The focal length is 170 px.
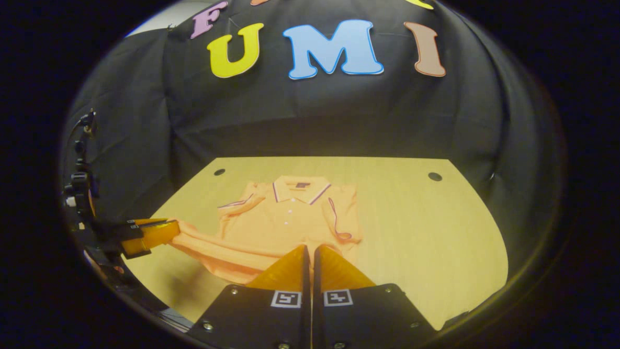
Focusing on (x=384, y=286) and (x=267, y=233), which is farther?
(x=267, y=233)

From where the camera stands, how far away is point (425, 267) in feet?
0.72

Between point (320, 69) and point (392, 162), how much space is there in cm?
47.9

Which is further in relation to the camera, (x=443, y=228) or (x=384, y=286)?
(x=443, y=228)

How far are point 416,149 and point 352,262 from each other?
0.57 metres

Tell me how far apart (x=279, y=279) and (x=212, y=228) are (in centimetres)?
37.5

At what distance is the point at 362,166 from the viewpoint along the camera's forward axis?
577 mm

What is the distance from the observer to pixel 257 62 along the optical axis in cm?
51.9

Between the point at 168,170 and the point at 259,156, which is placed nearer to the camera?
the point at 259,156

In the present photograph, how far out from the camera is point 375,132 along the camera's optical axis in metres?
0.59

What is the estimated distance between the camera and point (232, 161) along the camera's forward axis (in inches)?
28.11

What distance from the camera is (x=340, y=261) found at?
0.11 meters

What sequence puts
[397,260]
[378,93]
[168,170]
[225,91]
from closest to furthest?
[397,260] < [378,93] < [225,91] < [168,170]

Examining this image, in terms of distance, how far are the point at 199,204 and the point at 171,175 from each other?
78.1 centimetres

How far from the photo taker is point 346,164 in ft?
1.97

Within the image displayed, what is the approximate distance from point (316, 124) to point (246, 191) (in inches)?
14.89

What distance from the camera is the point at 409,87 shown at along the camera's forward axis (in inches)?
18.13

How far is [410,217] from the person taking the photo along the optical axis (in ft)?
1.12

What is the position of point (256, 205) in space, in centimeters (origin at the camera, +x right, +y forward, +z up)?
(-14.7, 44.0, -9.7)

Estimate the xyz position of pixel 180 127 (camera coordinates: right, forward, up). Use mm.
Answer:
(-782, 749, 323)

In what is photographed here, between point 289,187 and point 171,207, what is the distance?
448 mm

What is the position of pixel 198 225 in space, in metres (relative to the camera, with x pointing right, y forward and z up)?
(-0.311, 0.372, -0.161)

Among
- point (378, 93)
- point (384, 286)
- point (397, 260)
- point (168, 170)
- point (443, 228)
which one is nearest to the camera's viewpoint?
point (384, 286)
